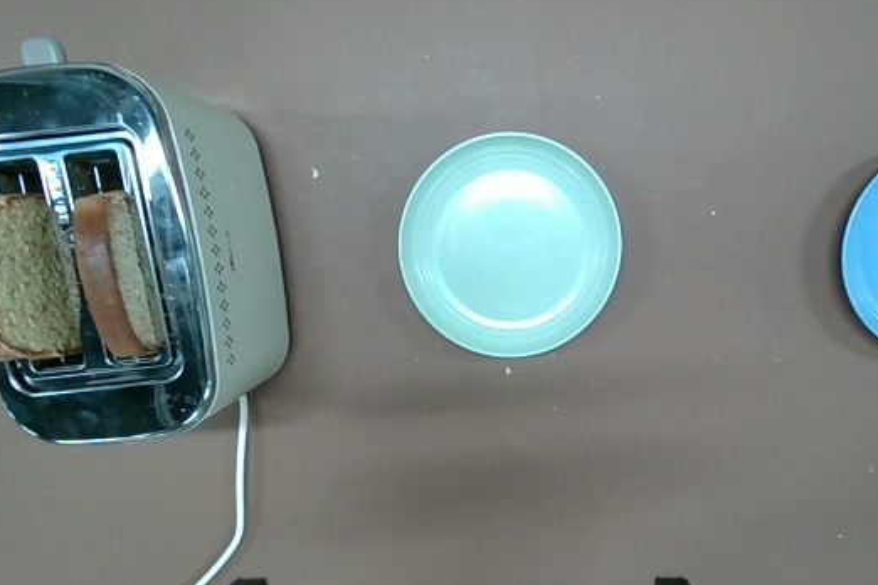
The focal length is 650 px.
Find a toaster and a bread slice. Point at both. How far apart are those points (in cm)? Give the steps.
Toaster: at (59, 128), depth ≈ 40.8 cm
Bread slice: at (19, 279), depth ≈ 41.2 cm
Gap across the image ≈ 10.0 cm
Depth gap = 41.2 - 40.8 = 0.4 cm
Distance = sqrt(gap across the image^2 + depth gap^2) = sqrt(10.0^2 + 0.4^2) = 10.0 cm
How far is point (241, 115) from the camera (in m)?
0.583
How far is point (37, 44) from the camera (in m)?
0.449
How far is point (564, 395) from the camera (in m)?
0.632
